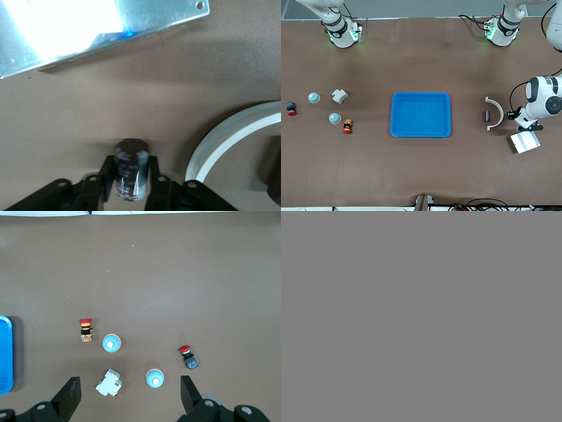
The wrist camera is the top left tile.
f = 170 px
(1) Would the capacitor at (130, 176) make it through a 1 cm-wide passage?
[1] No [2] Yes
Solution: 1
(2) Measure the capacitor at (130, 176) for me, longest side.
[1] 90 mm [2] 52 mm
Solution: 2
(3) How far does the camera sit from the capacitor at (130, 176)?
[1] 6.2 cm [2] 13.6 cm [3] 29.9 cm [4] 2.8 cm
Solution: 2
